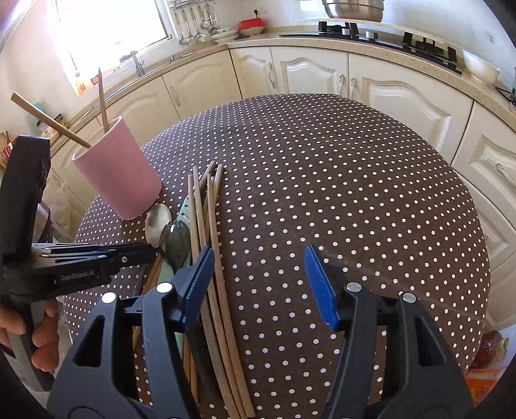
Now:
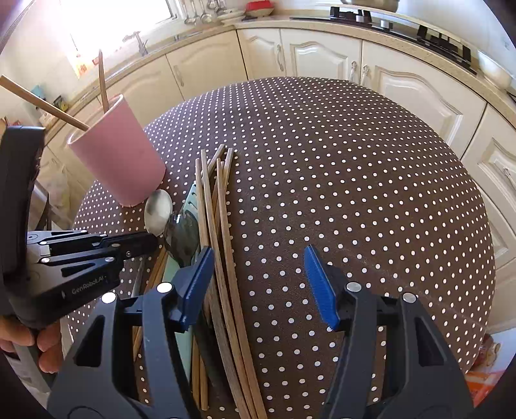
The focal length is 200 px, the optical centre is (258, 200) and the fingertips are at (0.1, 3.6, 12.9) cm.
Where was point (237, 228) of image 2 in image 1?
[225, 235]
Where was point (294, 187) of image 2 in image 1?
[278, 197]
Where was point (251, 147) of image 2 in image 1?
[239, 163]
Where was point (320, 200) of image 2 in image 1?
[301, 207]
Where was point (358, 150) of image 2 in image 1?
[341, 159]
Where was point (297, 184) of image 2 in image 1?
[281, 193]
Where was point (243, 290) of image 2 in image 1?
[230, 291]
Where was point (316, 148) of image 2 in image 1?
[299, 160]
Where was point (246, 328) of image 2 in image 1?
[232, 325]
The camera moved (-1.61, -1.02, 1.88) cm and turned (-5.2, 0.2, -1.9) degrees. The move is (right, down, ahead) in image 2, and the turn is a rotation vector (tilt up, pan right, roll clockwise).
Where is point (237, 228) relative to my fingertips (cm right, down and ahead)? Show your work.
Match in image 1: (225, 235)
Lens distortion: too large to triangulate
Estimated depth ≈ 19.5 cm
Right of the camera = (x - centre x) · depth / focal length = (237 - 258) · 19.5 / 200 = -2.0 cm
Down from the camera = (y - centre y) · depth / focal length = (228 - 200) · 19.5 / 200 = 2.7 cm
From the fingertips = (right, down, depth) - fingertips = (-2.0, 2.7, 19.5) - (0.1, 3.6, 12.9) = (-2.1, -0.9, 6.6) cm
Between the fingers? no
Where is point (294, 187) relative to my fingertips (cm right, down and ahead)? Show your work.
Match in image 1: (278, 197)
Lens distortion: too large to triangulate
Estimated depth ≈ 20.8 cm
Right of the camera = (x - centre x) · depth / focal length = (294 - 258) · 20.8 / 200 = 3.7 cm
Down from the camera = (y - centre y) · depth / focal length = (187 - 200) · 20.8 / 200 = -1.4 cm
From the fingertips = (right, down, depth) - fingertips = (3.7, -1.4, 20.8) - (0.1, 3.6, 12.9) = (3.6, -5.0, 7.9) cm
Between the fingers? no
